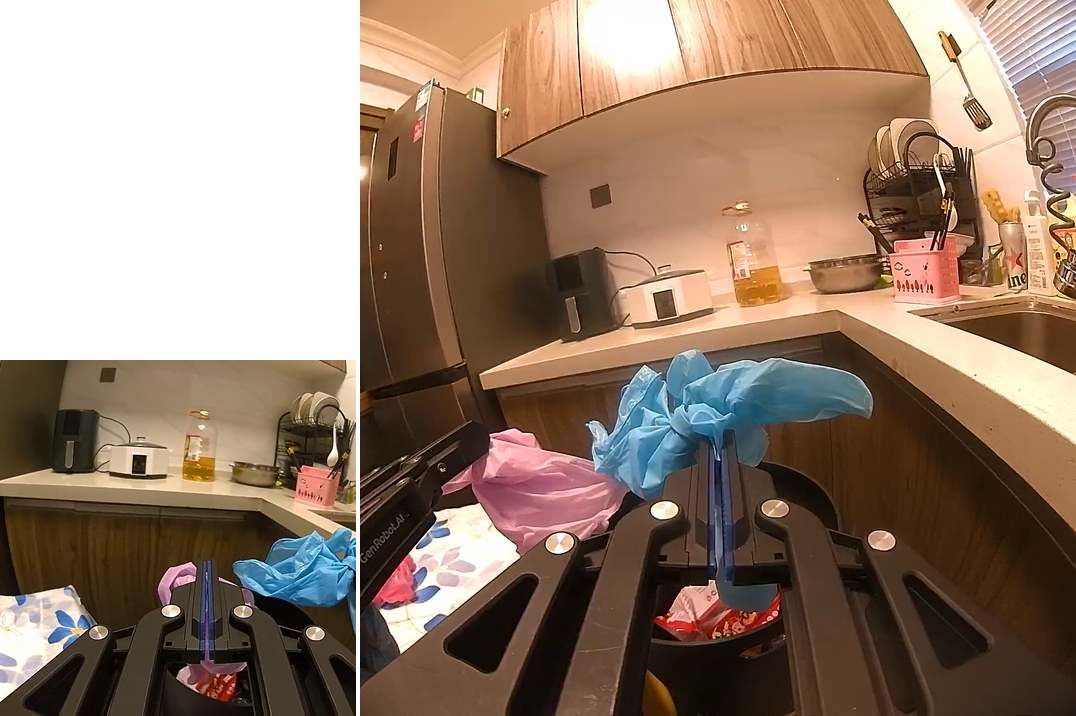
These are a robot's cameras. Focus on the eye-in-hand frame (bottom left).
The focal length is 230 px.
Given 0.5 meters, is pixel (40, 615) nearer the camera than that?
Yes
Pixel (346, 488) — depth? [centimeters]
86.3
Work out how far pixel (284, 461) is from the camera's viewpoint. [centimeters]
122.4
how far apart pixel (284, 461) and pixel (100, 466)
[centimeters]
105.7
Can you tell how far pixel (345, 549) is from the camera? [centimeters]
14.5
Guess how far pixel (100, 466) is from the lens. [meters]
1.104
